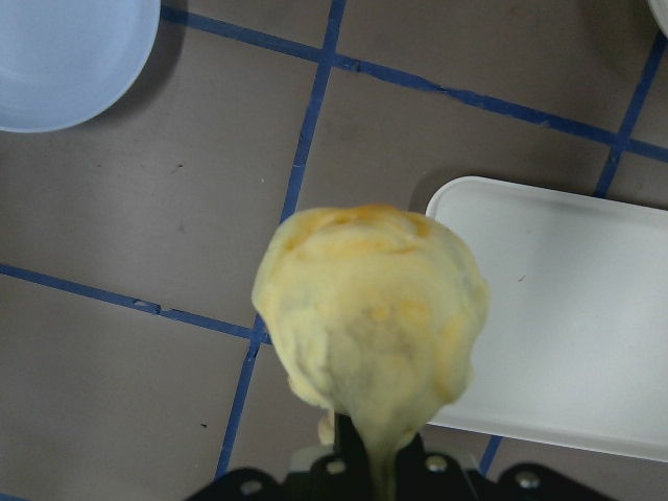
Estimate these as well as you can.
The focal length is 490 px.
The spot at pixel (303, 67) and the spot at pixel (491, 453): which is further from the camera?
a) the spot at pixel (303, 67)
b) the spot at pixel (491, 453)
b) the spot at pixel (491, 453)
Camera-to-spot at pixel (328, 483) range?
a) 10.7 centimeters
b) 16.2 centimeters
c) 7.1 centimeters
a) 10.7 centimeters
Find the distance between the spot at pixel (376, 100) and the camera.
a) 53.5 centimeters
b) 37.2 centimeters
b) 37.2 centimeters
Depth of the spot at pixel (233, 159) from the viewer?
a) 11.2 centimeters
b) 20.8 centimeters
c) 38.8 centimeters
c) 38.8 centimeters
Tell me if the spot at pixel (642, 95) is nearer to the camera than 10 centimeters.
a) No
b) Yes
a) No
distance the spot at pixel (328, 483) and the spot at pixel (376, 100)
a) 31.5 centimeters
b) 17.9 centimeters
a) 31.5 centimeters
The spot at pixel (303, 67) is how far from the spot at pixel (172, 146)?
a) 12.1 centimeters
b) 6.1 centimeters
a) 12.1 centimeters
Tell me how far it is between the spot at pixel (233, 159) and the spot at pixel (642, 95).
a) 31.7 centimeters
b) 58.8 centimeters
a) 31.7 centimeters
